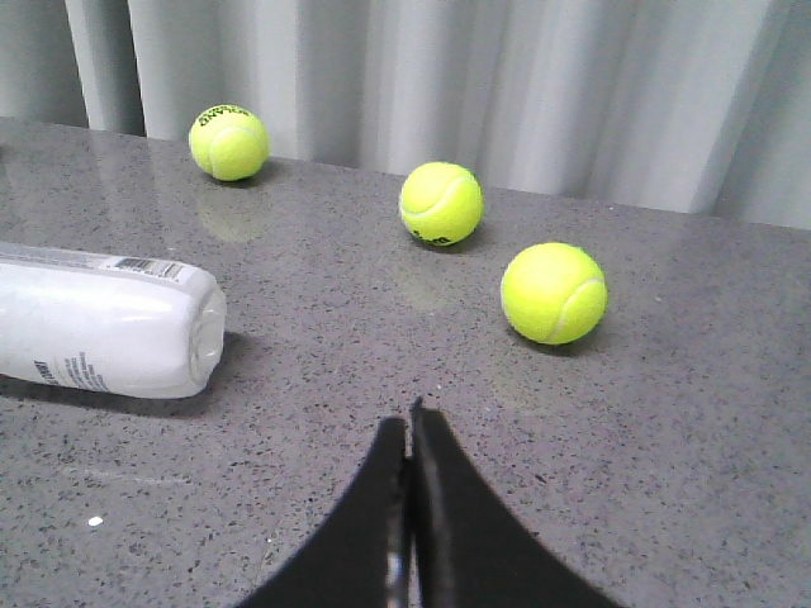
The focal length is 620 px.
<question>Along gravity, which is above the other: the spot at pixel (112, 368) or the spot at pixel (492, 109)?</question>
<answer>the spot at pixel (492, 109)</answer>
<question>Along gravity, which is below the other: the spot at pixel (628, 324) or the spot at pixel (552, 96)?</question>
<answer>the spot at pixel (628, 324)</answer>
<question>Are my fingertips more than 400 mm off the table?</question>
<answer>no</answer>
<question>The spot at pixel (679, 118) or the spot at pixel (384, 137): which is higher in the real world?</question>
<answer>the spot at pixel (679, 118)</answer>
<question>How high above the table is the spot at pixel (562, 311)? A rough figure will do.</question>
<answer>39 mm</answer>
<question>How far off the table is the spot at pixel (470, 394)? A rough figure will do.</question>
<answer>0 mm</answer>
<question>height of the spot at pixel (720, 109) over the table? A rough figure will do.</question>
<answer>99 mm</answer>
